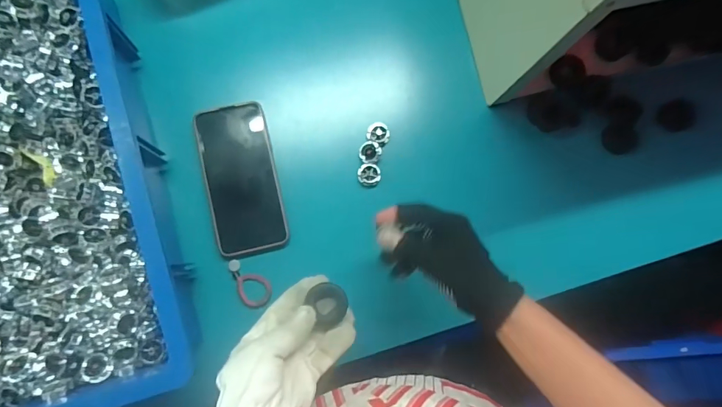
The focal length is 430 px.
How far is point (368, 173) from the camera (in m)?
0.496
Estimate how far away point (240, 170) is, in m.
0.483
